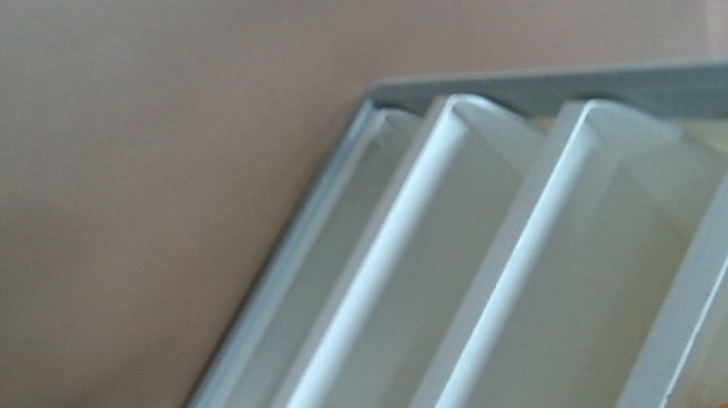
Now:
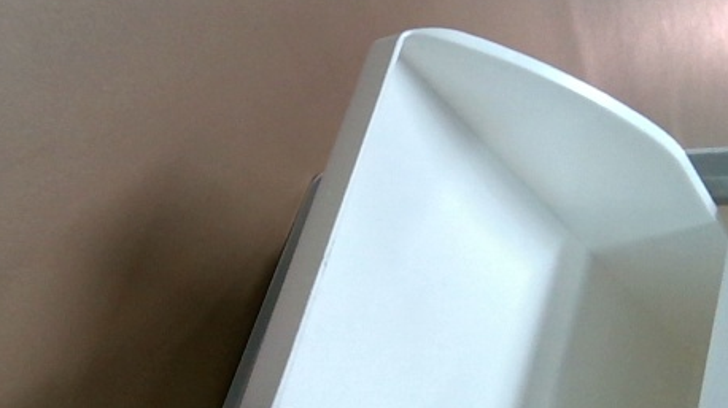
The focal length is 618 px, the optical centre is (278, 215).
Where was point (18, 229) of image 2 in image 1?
[74, 106]
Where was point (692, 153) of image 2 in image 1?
[713, 61]
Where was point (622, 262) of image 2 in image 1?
[641, 180]
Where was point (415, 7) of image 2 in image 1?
out of view
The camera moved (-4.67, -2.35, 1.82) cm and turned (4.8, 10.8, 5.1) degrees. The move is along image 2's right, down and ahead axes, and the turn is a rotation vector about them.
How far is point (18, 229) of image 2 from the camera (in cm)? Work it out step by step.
Match in image 1: (74, 106)
Lens distortion: small
Corrected for the turn = (74, 106) rotated by (-4.8, -10.8, -5.1) degrees = (-70, 177)
Parallax in x = -70 - 18 = -88 px
Pixels from centre = -70 - 278 = -348 px
Depth = (focal length * move right - pixels from centre * move ahead) / parallax = (618 * (-4.67) - (-348) * 1.82) / (-88) = (-2886.06 - (-633.36)) / (-88) = -2252.7 / (-88) = 25.6 cm
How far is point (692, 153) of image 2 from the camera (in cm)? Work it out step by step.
Match in image 1: (713, 61)
Lens distortion: small
Corrected for the turn = (713, 61) rotated by (-4.8, -10.8, -5.1) degrees = (541, 99)
Parallax in x = 541 - 692 = -151 px
Pixels from centre = 541 - 278 = 263 px
Depth = (focal length * move right - pixels from centre * move ahead) / parallax = (618 * (-4.67) - 263 * 1.82) / (-151) = (-2886.06 - 478.66) / (-151) = -3364.72 / (-151) = 22.3 cm
